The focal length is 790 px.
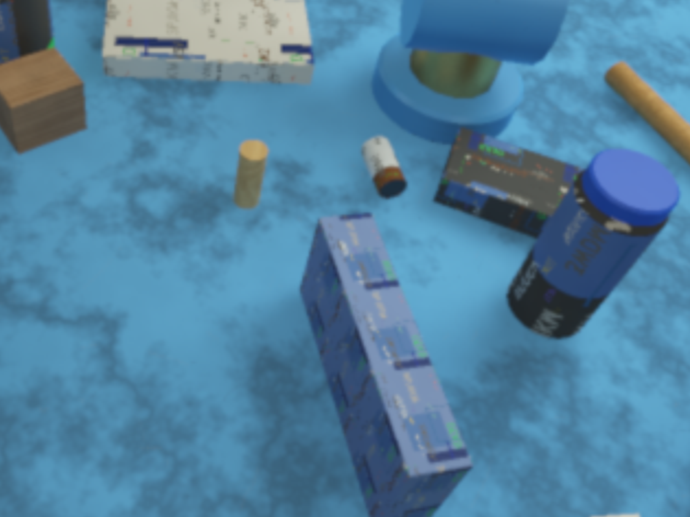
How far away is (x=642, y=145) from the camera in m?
0.80

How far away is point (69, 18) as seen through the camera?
29.85 inches

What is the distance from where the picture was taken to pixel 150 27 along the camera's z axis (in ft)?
2.42

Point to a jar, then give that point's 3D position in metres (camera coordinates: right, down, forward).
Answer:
[592,242], at (0.159, -0.011, 0.545)

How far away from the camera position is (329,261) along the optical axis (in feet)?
1.76

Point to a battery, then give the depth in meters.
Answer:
(384, 167), 0.679 meters

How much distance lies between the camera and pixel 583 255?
0.56m

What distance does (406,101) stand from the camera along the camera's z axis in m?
0.72

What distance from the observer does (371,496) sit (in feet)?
1.67

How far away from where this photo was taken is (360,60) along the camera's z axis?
80.2 cm
